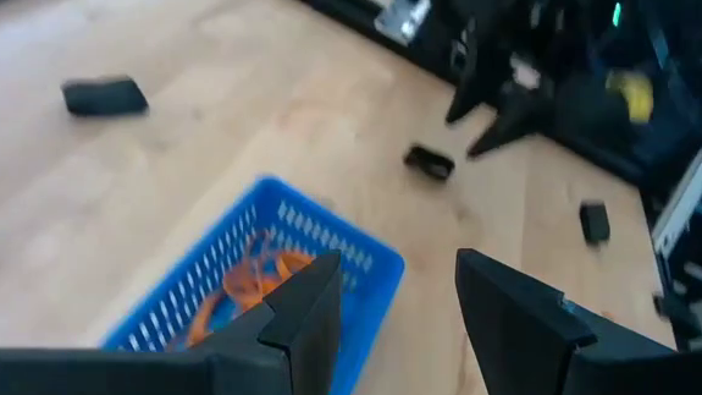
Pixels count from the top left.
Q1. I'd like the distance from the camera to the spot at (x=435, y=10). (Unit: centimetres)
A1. About 50.6 cm

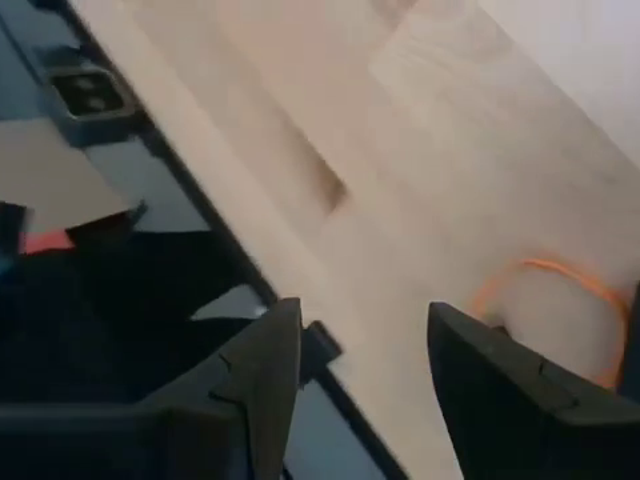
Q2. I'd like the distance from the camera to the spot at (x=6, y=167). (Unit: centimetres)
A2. About 205.2 cm

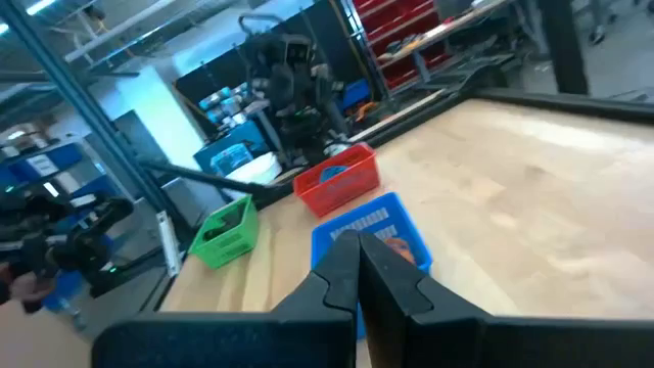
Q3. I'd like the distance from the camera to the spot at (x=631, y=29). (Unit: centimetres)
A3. About 283.8 cm

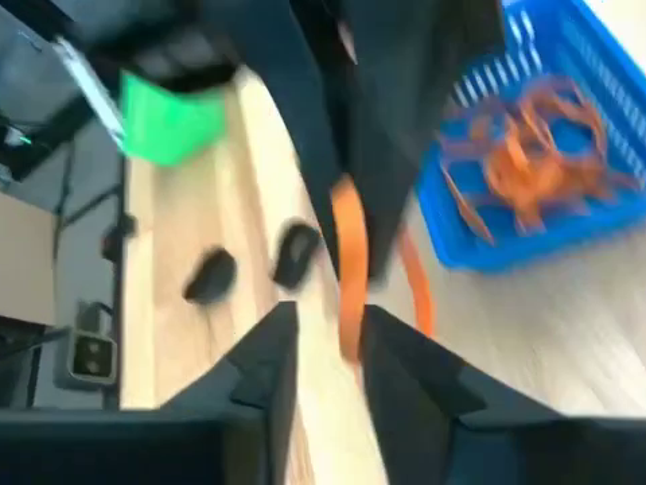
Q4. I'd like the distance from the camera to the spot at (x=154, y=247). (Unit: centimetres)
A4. About 44.9 cm

